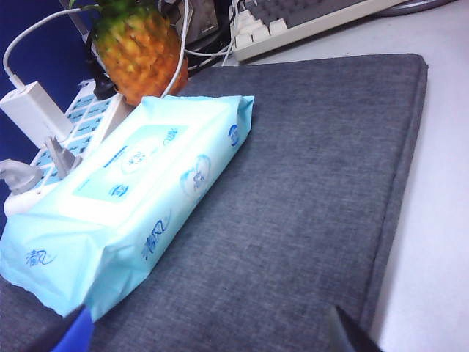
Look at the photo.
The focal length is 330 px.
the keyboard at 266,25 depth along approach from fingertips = 43.0 cm
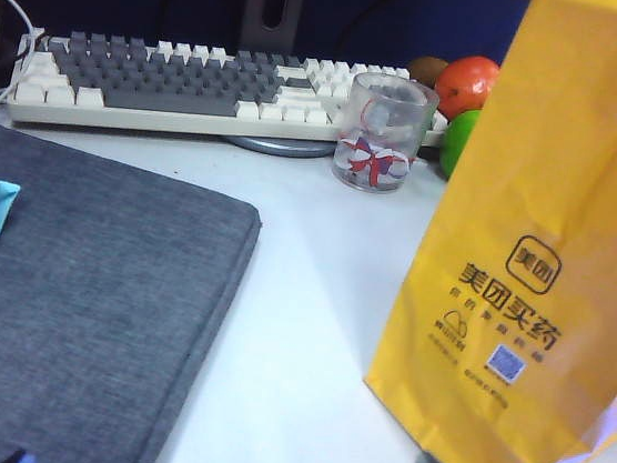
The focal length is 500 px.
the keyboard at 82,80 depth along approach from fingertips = 41.2 cm
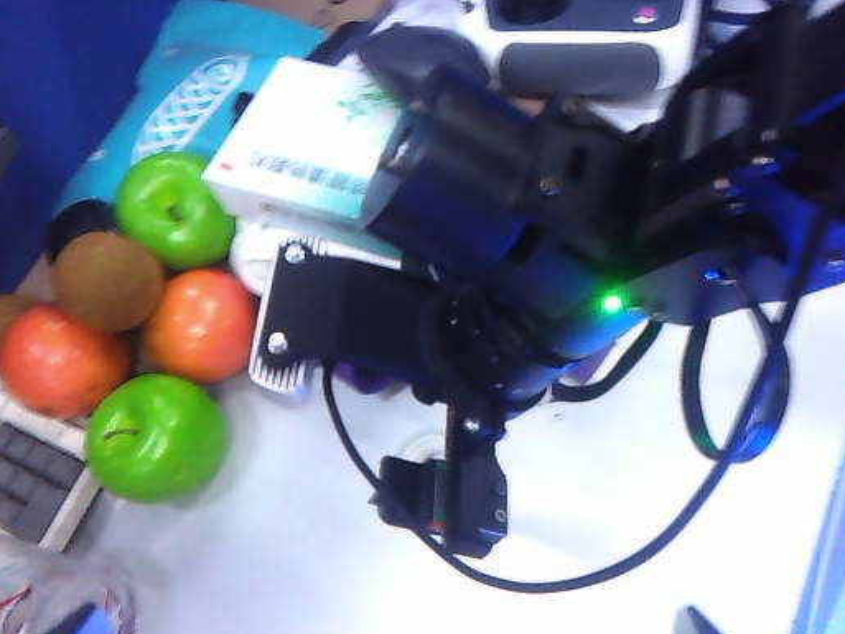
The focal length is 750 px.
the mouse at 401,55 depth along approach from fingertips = 40.3 cm
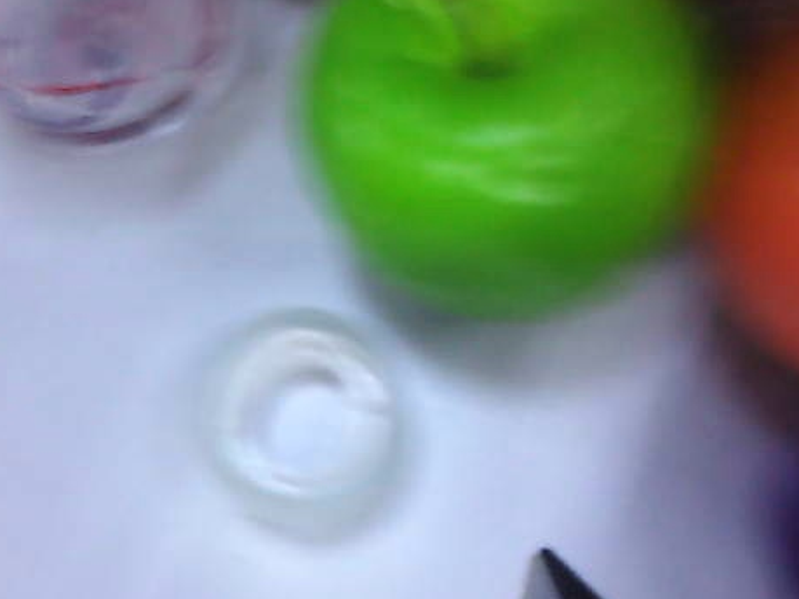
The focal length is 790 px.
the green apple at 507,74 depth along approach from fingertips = 7.1 cm
